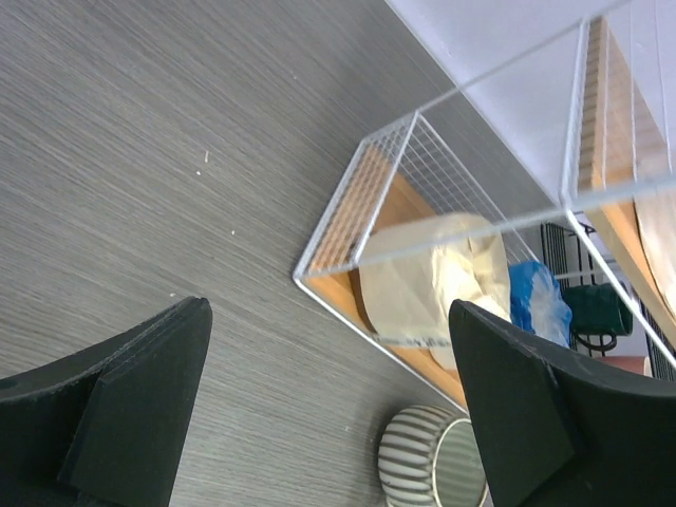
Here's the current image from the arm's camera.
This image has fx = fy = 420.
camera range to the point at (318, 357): 38.2 centimeters
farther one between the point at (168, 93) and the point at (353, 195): The point at (353, 195)
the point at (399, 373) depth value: 44.5 centimeters
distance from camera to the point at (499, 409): 10.5 centimeters
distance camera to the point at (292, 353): 36.5 centimeters
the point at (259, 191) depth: 37.3 centimeters
